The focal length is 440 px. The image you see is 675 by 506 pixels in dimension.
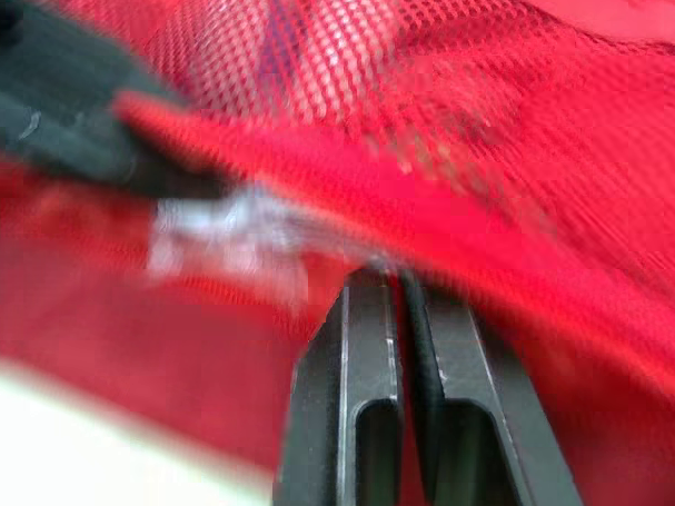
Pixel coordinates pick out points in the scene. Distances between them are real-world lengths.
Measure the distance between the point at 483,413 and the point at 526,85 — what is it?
0.291 ft

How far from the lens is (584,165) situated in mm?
94

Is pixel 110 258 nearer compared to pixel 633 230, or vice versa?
pixel 633 230

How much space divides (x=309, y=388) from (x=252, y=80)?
0.086 meters

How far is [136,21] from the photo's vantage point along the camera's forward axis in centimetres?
13.7

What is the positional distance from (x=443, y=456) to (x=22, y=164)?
9.4 centimetres

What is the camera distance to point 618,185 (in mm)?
90

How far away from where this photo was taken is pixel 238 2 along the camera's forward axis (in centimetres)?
12.7

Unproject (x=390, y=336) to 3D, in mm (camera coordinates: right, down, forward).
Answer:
(8, 13, 67)

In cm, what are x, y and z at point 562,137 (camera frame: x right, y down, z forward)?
(5.3, -2.7, 9.9)

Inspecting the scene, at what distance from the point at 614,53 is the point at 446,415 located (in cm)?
10.9

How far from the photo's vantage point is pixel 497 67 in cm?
11.2

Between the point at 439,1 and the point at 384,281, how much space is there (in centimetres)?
9.2

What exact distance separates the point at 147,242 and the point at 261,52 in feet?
0.196

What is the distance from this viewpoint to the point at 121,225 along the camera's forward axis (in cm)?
11.6

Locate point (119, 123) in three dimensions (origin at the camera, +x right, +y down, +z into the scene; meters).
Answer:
(-0.045, -0.027, 0.089)

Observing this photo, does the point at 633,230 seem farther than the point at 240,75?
No

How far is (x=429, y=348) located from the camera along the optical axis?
6.5 centimetres

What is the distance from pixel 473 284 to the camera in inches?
2.75

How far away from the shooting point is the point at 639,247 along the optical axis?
8.2 cm
